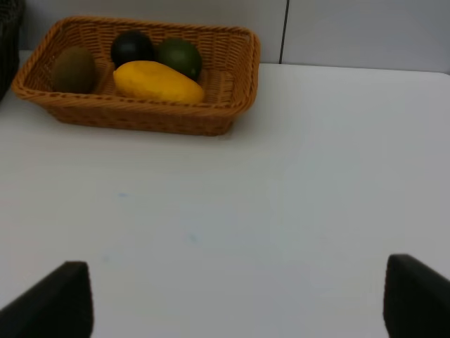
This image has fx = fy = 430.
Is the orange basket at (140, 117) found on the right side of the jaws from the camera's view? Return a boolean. false
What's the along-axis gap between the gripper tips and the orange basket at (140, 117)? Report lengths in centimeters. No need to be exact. 42 centimeters more.
